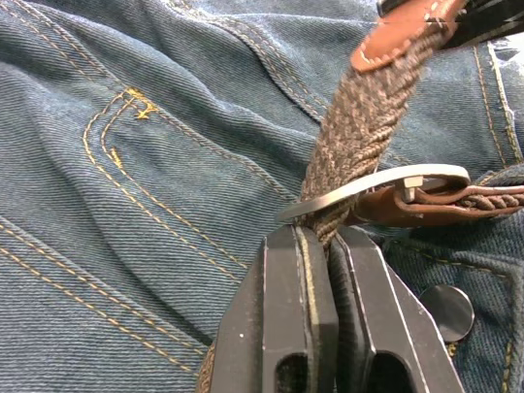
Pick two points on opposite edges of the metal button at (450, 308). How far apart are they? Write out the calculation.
Real span: about 1.4 cm
Edges: (436, 285), (466, 335)
Span in pixels = sqrt((466 - 436)^2 + (335 - 285)^2) = 58 px
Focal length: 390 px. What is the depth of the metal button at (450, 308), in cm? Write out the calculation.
Depth = focal length * real span / span in pixels = 390 * 1.4 / 58 = 9.4 cm
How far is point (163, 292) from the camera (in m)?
0.13
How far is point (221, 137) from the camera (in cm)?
16.9
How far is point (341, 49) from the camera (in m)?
0.23
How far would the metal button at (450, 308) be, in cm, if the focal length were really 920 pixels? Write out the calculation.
Depth = focal length * real span / span in pixels = 920 * 1.4 / 58 = 22.2 cm
